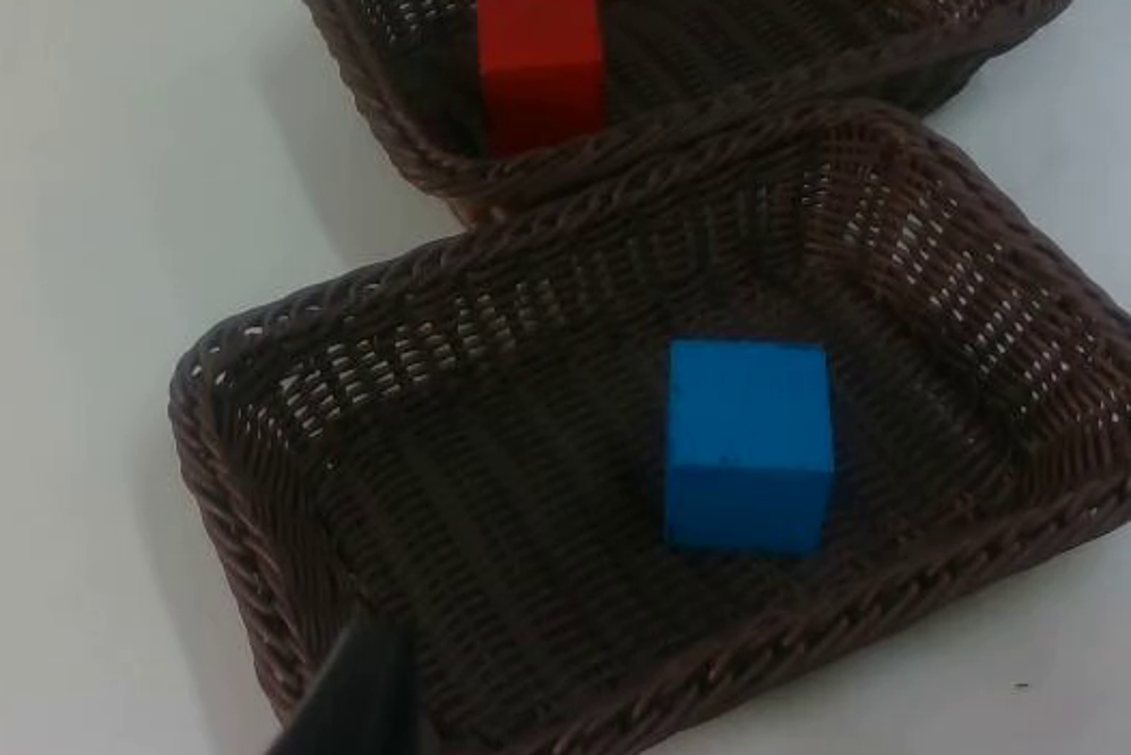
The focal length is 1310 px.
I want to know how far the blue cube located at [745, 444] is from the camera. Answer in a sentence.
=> As far as I can tell, the blue cube located at [745, 444] is 40.6 cm from the camera.
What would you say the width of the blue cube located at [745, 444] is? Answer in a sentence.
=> To grasp the blue cube located at [745, 444], the gripper must open about 5.0 cm.
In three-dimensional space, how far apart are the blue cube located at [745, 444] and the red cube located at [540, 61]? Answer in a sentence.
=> Measured point to point, the blue cube located at [745, 444] and the red cube located at [540, 61] are 19.4 cm apart.
